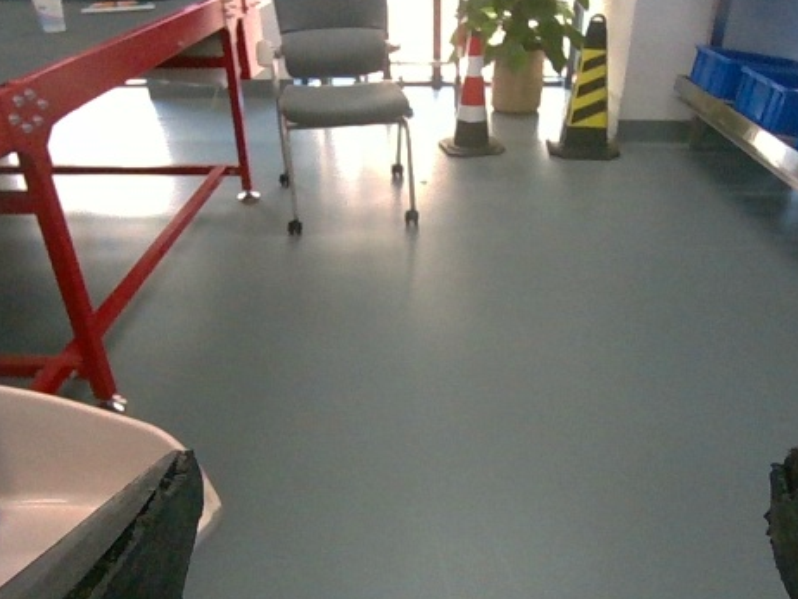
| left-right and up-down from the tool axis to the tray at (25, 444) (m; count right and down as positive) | -0.165, 0.109 |
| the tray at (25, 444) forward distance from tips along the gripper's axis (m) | 0.132 |
